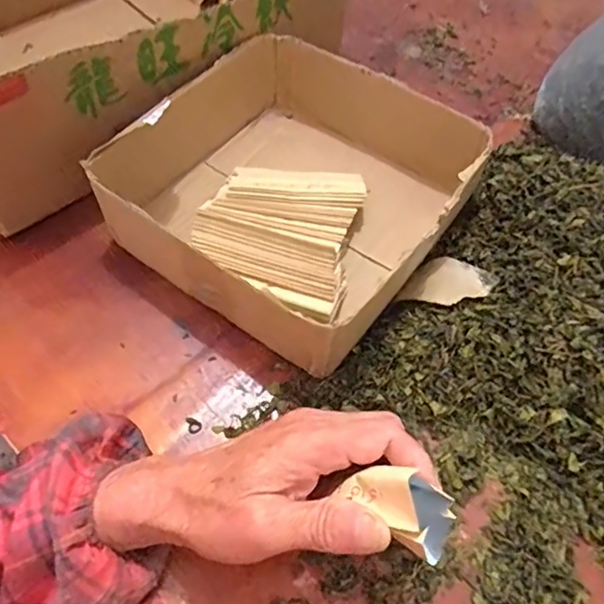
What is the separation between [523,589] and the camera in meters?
0.33

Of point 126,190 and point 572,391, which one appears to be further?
point 126,190

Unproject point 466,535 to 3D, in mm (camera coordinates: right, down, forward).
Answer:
(104, 148, 346)

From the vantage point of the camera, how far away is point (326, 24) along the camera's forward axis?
0.51 meters

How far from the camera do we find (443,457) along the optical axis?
36.9 centimetres

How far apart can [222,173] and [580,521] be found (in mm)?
382

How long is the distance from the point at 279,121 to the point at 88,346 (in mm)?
262

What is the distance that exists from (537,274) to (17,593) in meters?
0.37

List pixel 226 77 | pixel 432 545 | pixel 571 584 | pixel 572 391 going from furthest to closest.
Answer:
pixel 226 77 > pixel 572 391 > pixel 571 584 > pixel 432 545

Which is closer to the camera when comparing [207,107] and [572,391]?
[572,391]

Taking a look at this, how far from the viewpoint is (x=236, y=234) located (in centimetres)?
41.1

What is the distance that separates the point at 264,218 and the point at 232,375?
12.3cm

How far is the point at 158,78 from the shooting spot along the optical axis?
42.2 cm

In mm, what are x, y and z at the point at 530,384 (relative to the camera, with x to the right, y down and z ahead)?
(153, 56, 366)

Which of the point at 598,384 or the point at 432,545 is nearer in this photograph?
the point at 432,545

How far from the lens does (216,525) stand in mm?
266

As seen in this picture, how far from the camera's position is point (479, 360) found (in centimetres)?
37.8

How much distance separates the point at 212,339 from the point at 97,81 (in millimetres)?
201

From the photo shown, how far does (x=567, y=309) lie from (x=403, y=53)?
36.0 centimetres

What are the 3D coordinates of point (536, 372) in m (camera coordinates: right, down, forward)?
(0.157, 0.047, 0.366)

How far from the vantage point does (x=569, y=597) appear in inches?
12.63

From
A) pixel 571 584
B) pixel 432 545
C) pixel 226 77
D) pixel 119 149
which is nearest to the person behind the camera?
pixel 432 545

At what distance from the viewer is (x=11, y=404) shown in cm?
37.6
